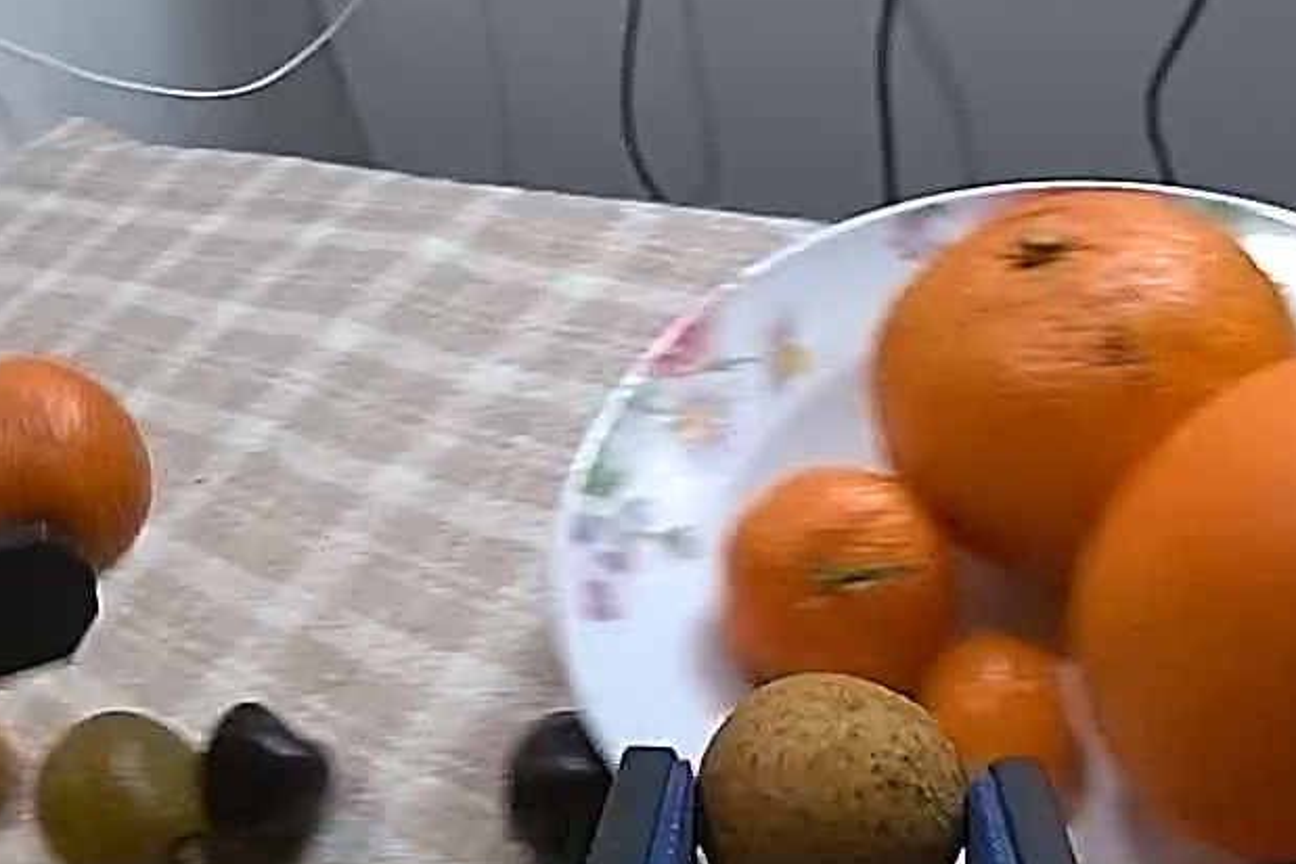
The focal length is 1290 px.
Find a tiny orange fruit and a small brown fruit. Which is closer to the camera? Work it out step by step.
Tiny orange fruit: pixel (832, 567), depth ≈ 18.9 cm
Small brown fruit: pixel (832, 793), depth ≈ 11.6 cm
Comparison: 11.6 < 18.9
Answer: small brown fruit
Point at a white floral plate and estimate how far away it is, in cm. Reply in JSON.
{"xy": [752, 388], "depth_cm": 24.4}
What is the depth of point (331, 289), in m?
0.33
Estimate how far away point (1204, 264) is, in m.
0.19
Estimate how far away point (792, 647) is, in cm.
19.1
